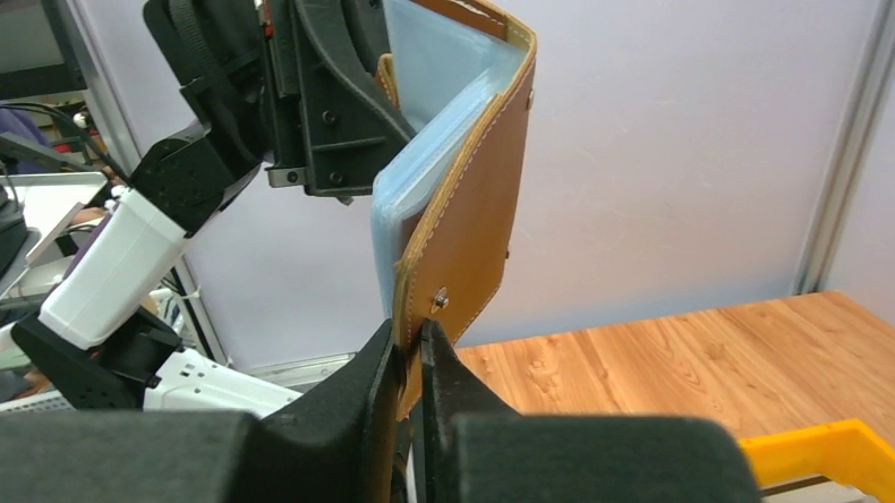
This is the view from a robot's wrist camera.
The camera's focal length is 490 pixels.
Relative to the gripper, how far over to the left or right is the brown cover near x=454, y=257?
1.2 centimeters to the right
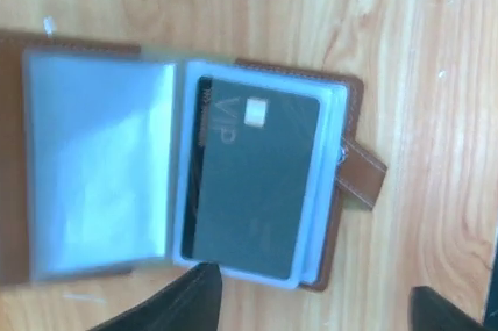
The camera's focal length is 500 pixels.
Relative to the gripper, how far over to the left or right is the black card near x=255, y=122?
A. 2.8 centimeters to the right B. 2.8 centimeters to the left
B. 2.8 centimeters to the left
